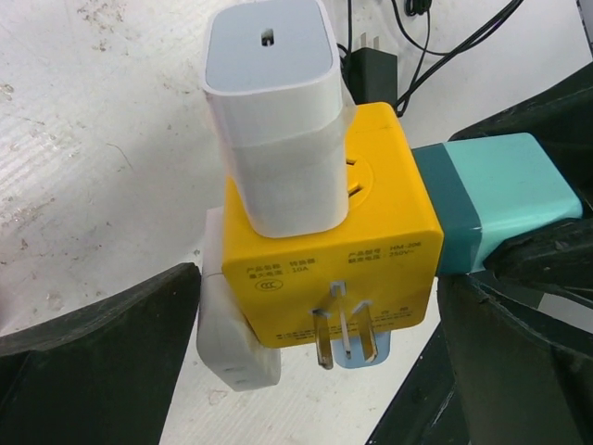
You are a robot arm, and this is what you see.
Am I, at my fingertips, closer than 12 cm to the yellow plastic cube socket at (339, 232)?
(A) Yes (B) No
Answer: (A)
